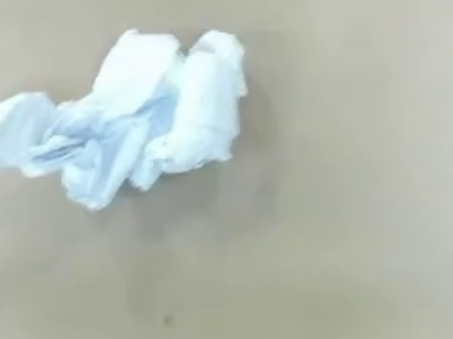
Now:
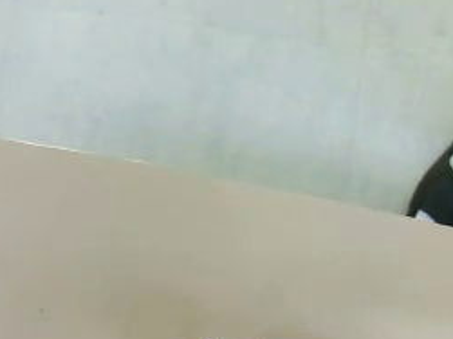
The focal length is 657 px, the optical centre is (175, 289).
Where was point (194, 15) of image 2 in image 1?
out of view
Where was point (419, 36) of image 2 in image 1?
out of view
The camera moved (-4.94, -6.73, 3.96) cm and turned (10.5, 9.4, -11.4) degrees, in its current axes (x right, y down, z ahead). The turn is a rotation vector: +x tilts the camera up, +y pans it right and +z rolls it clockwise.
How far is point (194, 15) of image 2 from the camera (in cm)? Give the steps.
In image 1: out of view, so can't triangulate
Estimated depth ≈ 102.4 cm
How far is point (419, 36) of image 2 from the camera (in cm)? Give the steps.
In image 1: out of view, so can't triangulate
Estimated depth ≈ 100.1 cm
